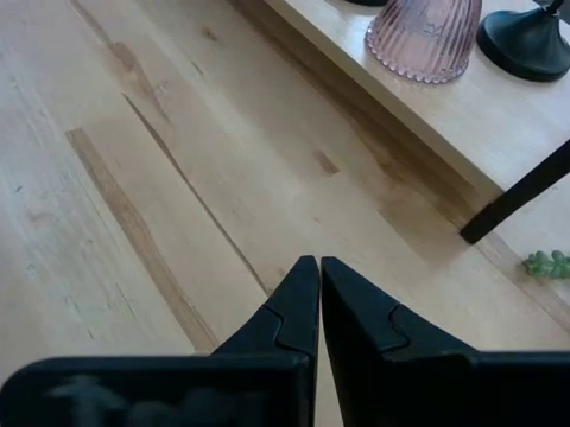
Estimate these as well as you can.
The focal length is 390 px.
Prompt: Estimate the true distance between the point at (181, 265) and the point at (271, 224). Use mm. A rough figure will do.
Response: 54

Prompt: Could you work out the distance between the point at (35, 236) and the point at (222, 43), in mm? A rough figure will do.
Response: 191

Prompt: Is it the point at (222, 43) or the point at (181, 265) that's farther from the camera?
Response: point at (222, 43)

